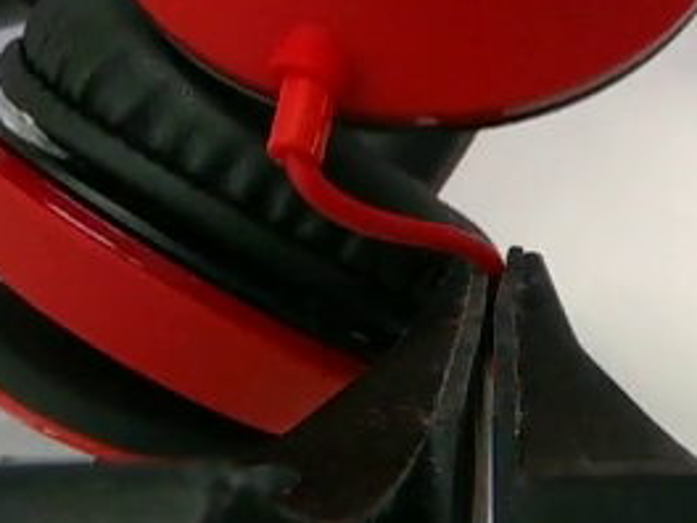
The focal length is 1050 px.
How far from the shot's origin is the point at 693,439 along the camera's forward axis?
1.484ft

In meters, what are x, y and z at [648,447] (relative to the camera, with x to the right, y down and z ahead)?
(0.023, 0.014, 0.079)

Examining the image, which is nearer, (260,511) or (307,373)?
(260,511)

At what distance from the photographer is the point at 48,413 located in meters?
0.191

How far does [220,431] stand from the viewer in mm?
189

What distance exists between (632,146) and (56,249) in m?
0.459

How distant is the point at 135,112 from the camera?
0.572 ft

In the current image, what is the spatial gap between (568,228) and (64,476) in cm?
56.6

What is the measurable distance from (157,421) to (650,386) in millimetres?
345

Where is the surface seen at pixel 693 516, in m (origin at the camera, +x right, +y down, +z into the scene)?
(0.011, 0.008, 0.032)

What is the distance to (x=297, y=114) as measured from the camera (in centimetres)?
12.9

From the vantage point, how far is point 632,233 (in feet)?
1.792

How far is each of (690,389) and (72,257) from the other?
35.8 centimetres

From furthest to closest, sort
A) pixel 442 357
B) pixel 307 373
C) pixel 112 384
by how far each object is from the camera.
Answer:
pixel 112 384, pixel 307 373, pixel 442 357

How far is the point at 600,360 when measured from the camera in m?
0.518

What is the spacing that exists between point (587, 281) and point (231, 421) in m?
0.396

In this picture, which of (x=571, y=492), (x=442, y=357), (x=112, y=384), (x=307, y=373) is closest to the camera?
(x=571, y=492)

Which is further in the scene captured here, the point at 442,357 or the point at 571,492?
the point at 442,357

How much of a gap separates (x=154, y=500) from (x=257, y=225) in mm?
135

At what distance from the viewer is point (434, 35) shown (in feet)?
0.430

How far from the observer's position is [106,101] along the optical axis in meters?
0.176

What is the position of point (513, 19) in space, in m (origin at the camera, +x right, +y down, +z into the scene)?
(0.021, -0.031, 0.130)

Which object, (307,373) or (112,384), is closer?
(307,373)
